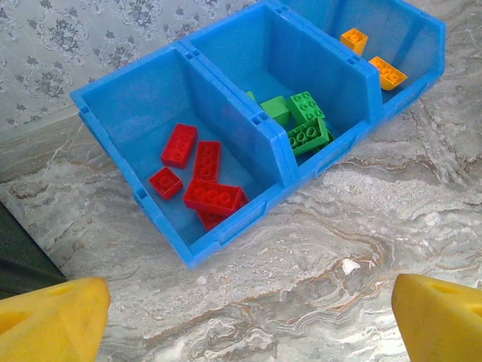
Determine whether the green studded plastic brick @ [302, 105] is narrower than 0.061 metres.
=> Yes
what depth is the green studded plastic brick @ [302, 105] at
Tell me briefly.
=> Estimated at 0.409 metres.
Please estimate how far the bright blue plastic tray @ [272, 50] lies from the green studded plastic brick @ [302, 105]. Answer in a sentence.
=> That's roughly 0.120 metres.
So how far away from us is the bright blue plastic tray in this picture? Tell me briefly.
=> About 0.463 metres from the camera.
